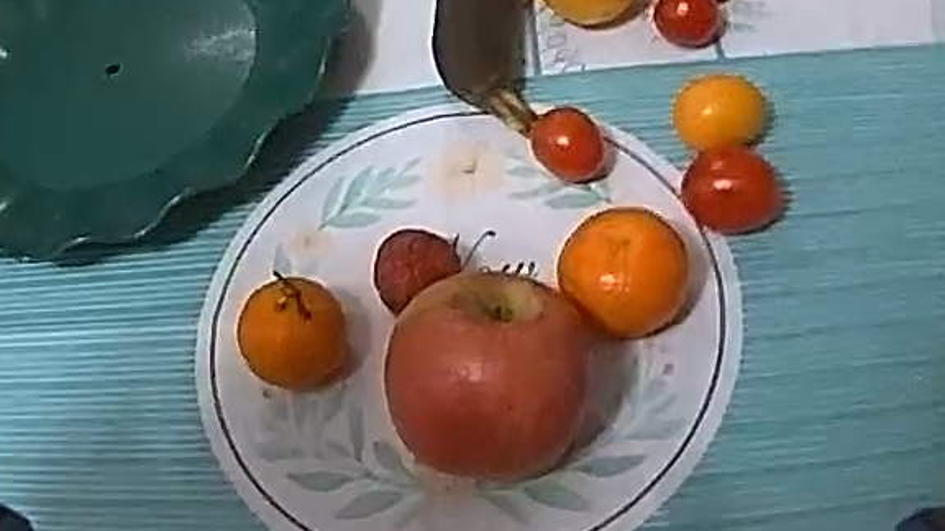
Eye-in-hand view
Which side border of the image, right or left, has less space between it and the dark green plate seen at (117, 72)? left
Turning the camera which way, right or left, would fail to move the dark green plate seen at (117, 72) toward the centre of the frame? right
